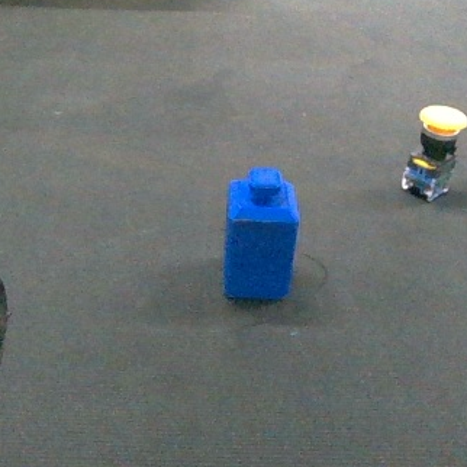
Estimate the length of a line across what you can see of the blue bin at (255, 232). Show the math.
Actual span: about 4.7 cm
Edge pixels: (226, 230), (297, 236)
Span in pixels = sqrt((297 - 226)^2 + (236 - 230)^2) = 71 px
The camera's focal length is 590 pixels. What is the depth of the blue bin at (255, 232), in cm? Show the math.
Distance from the camera = focal length * actual span / span in pixels = 590 * 4.7 / 71 = 39.1 cm
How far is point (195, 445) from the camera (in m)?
0.324
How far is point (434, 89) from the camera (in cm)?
77.3
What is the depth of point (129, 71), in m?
0.795
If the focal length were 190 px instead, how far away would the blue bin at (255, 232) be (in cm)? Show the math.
Distance from the camera = focal length * actual span / span in pixels = 190 * 4.7 / 71 = 12.6 cm
